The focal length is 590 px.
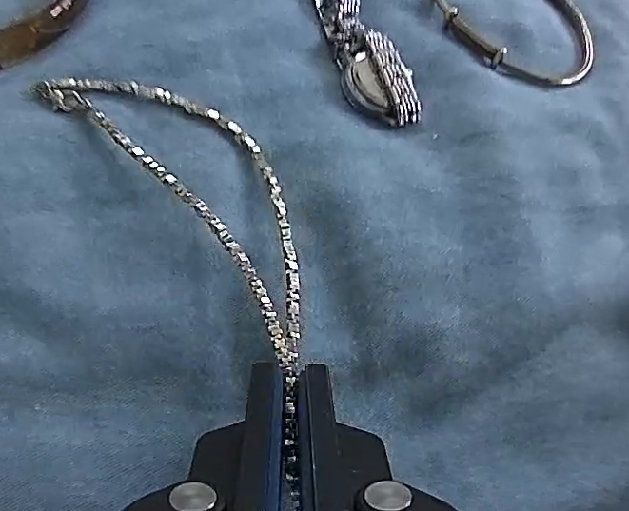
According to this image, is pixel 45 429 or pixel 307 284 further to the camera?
pixel 307 284

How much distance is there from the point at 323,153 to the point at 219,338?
60mm

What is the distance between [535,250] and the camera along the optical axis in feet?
0.52

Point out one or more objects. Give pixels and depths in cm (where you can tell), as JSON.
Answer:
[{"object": "silver necklace", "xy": [181, 153]}, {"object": "blue bedspread", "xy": [466, 267], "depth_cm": 15.1}]

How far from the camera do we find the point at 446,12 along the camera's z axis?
195 millimetres

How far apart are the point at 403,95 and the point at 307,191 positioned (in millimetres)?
47

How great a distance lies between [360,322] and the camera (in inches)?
5.51

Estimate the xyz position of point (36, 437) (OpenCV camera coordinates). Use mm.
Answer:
(-59, 40, 112)

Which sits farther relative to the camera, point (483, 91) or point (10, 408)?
point (483, 91)

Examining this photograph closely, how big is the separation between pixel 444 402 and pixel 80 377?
0.275ft

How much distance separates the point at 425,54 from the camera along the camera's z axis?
0.19m

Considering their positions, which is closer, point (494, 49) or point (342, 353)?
point (342, 353)

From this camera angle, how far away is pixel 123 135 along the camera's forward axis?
0.15 m

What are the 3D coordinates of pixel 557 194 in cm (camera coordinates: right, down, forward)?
(7.4, -1.8, 16.7)

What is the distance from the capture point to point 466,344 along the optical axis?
14.2 cm

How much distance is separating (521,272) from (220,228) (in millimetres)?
81

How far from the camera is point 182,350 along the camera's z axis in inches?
5.06

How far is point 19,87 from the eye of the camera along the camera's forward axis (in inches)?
5.84
